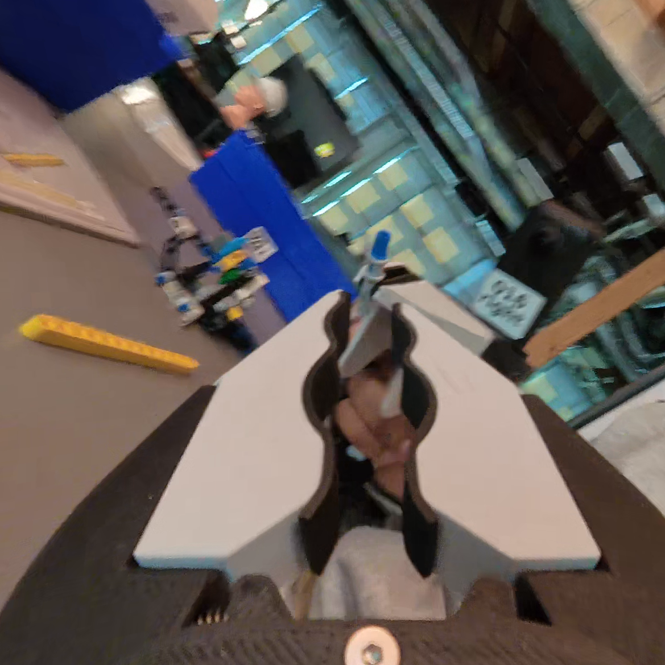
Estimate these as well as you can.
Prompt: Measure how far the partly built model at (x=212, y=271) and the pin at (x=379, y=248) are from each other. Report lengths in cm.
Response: About 21.8 cm

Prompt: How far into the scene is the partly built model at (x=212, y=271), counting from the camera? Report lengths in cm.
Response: About 35.0 cm

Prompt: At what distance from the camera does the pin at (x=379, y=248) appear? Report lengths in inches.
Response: About 6.2 in

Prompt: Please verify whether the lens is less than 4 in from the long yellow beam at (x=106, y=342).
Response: No

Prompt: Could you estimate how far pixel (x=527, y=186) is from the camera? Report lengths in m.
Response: About 4.642 m

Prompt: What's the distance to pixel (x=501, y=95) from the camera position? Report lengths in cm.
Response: About 481.6 cm

